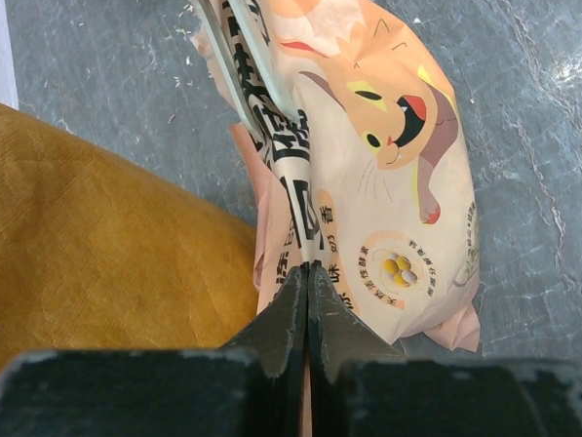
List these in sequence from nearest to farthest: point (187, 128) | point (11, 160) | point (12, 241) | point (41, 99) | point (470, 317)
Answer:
point (12, 241), point (11, 160), point (470, 317), point (187, 128), point (41, 99)

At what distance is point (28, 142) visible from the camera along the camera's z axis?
0.626 ft

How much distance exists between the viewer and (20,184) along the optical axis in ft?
0.571

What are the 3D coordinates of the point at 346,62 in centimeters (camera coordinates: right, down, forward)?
(2.9, -7.9, 21.4)

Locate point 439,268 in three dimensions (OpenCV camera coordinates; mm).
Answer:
(71, 24, 198)

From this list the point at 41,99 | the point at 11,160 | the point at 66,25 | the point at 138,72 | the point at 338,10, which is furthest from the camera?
the point at 41,99

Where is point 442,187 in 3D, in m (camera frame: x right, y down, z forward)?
(0.077, -0.016, 0.209)

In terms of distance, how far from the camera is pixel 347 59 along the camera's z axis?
21.6 cm

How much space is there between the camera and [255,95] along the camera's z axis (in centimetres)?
16.0

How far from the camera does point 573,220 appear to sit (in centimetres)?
24.4

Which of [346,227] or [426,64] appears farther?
[426,64]

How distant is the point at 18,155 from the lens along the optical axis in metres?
0.181

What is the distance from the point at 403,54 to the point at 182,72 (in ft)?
0.893

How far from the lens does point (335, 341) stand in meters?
0.082

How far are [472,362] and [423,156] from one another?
183mm

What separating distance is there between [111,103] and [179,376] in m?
0.533

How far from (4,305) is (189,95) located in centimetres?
32.3

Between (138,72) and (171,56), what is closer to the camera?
(171,56)

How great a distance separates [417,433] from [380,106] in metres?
0.183

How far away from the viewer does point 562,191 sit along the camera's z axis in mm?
246

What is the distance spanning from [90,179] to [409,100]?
0.160 meters

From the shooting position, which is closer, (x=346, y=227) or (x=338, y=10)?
(x=346, y=227)

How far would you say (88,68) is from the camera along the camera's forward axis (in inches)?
20.86
